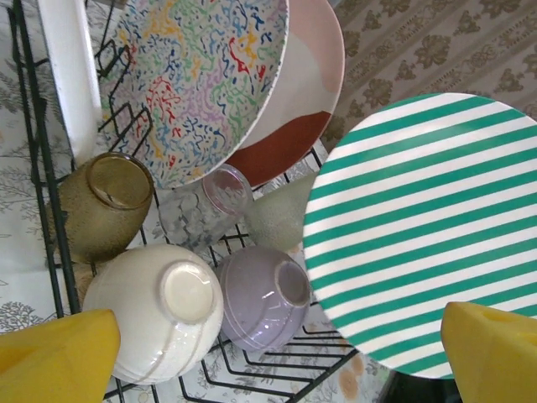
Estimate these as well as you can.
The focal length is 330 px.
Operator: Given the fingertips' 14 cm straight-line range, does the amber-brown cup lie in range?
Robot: No
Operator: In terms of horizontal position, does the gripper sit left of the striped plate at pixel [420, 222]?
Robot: Yes
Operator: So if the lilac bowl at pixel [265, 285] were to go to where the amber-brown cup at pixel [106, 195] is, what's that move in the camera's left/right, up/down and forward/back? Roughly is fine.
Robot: Left 11 cm, up 9 cm, back 9 cm
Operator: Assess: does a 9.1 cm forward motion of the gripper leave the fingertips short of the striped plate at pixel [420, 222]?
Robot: Yes
